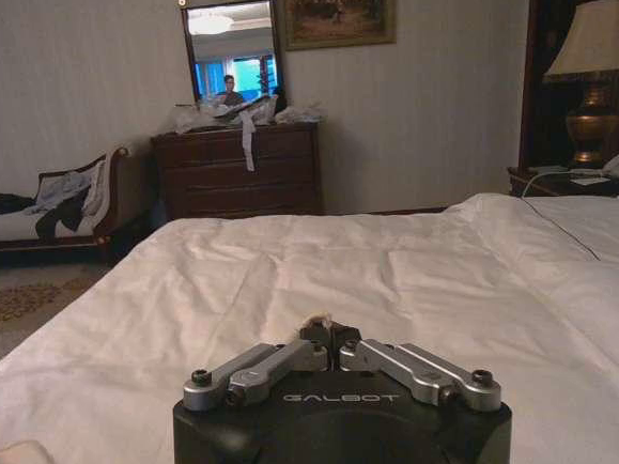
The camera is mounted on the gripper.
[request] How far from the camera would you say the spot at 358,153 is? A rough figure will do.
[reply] approximately 342 cm
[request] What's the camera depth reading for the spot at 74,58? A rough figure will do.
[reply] approximately 326 cm
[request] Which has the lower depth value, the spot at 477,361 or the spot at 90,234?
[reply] the spot at 477,361
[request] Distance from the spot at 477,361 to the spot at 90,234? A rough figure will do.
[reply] approximately 286 cm
